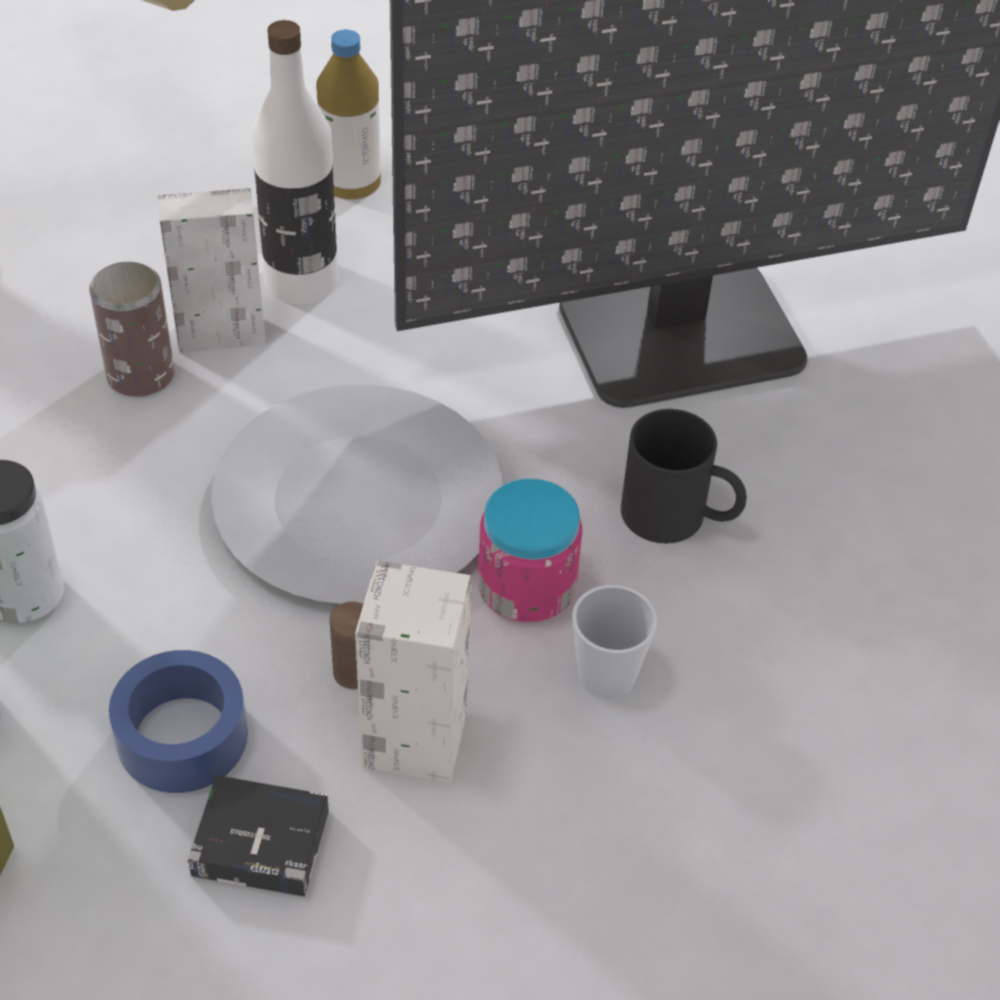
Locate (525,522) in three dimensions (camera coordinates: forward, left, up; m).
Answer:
(1.461, -0.021, -0.019)

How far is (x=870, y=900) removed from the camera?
4.447 feet

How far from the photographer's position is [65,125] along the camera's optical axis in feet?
6.402

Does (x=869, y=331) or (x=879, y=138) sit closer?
(x=879, y=138)

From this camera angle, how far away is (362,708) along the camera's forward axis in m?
1.351

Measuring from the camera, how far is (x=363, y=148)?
72.34 inches

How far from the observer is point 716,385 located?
1.705 m

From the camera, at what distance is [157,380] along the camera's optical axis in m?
1.670

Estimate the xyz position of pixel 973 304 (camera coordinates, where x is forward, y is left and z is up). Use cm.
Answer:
(180.7, -49.1, 20.3)

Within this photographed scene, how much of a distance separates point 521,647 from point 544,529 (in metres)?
0.114

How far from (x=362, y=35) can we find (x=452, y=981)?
1.210m

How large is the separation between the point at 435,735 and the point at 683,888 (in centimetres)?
22.7

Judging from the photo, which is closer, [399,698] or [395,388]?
[399,698]

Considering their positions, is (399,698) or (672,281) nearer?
(399,698)

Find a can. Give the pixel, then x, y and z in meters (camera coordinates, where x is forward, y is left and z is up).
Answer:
(132, 328), at (1.608, 0.339, 0.158)

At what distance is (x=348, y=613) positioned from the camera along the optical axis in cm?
142.4

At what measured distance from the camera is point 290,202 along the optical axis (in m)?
1.673

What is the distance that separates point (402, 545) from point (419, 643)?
0.989 feet
